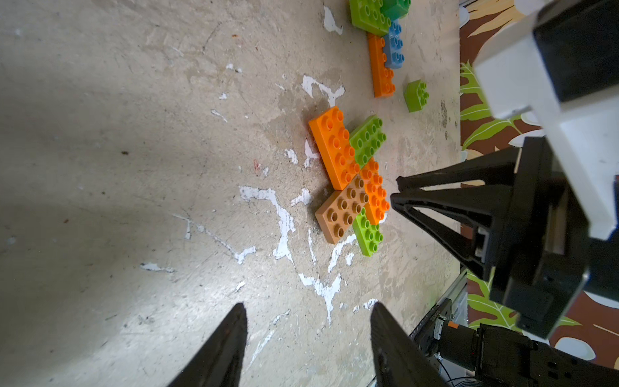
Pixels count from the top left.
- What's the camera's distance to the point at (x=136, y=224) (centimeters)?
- about 11.4 cm
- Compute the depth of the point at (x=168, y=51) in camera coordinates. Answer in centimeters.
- about 12.2 cm
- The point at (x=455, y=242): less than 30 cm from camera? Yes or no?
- yes
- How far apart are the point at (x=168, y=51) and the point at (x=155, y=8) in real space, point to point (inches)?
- about 0.8 in
